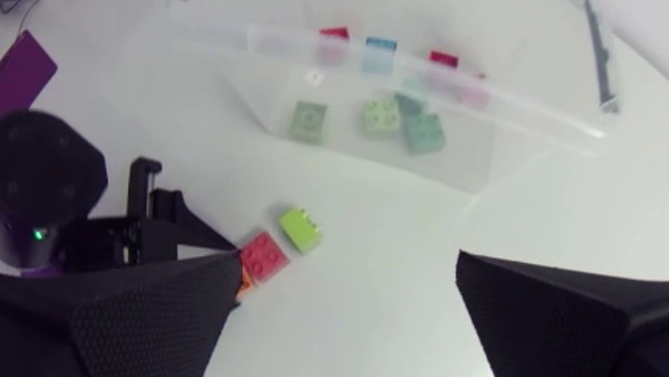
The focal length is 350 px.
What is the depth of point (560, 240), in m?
0.30
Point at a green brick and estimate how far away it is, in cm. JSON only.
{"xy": [300, 229], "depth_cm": 27.7}
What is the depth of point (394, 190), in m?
0.32
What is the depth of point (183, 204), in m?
0.24
